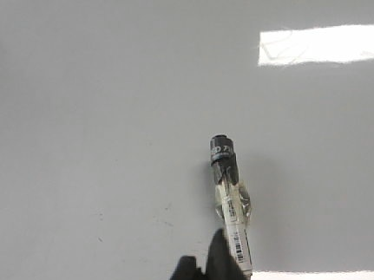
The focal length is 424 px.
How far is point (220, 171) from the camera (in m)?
0.340
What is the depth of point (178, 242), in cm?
35.3
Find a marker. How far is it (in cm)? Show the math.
Location: (231, 201)
Opposite edges: (216, 208), (250, 204)
Span in the image = sqrt((250 - 216)**2 + (208 - 204)**2) = 34 px
True span ~ 2.9 cm
Depth = focal length * true span / span in the image = 424 * 2.9 / 34 = 36.2 cm
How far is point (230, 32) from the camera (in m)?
0.407
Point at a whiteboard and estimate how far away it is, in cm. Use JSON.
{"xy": [61, 156], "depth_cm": 37.5}
